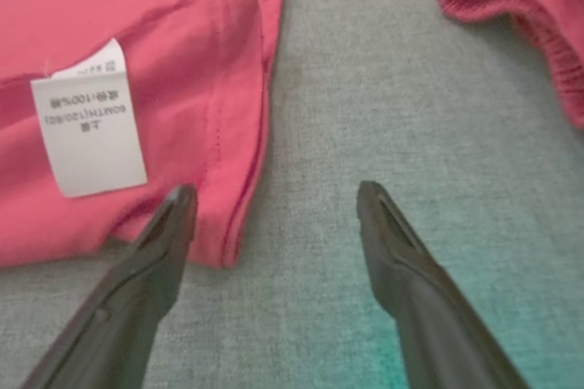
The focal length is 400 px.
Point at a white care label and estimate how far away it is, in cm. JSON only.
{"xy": [84, 104], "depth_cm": 11.3}
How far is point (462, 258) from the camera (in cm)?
10.9
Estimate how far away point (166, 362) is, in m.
0.10
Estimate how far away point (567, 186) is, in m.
0.12
